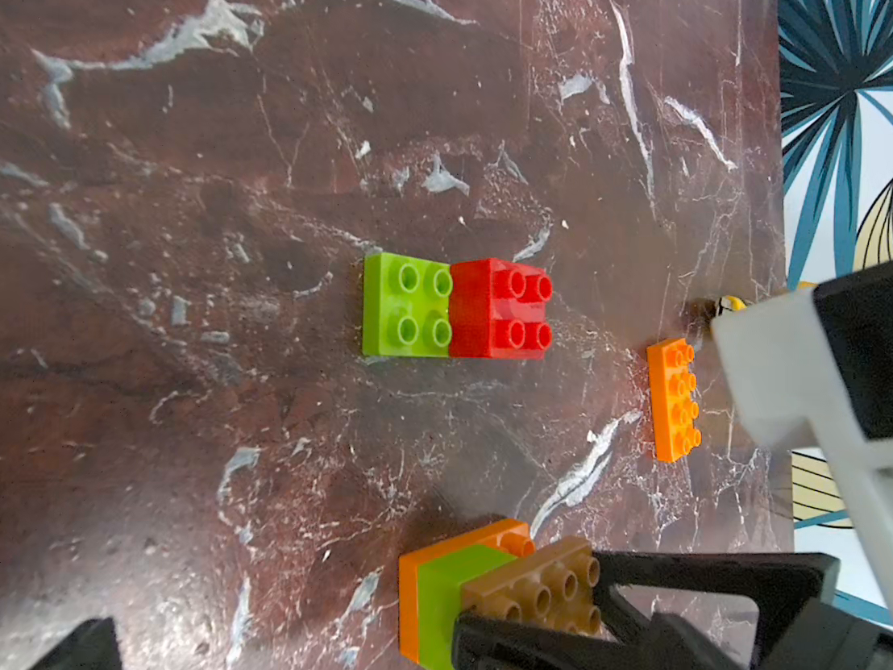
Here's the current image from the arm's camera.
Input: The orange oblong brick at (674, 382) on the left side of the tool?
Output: no
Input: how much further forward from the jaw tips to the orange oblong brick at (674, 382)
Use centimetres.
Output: around 20.6cm
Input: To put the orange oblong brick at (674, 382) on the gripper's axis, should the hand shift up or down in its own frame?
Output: down
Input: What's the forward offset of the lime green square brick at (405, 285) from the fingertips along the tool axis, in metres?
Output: around 0.107m
